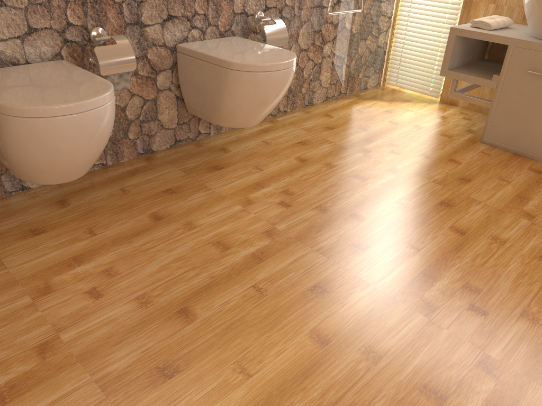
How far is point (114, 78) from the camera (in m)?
1.824
